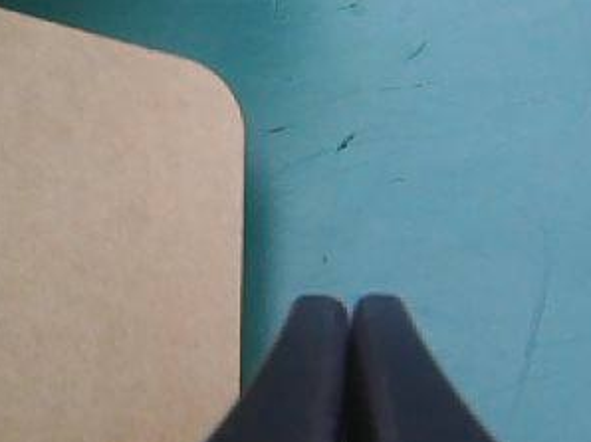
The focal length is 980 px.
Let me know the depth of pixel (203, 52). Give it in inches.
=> 10.2
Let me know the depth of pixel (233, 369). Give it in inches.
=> 8.8
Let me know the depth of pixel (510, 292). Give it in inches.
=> 9.2
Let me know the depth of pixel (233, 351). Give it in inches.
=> 8.9
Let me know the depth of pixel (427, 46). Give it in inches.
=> 10.1
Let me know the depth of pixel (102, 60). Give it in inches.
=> 9.6
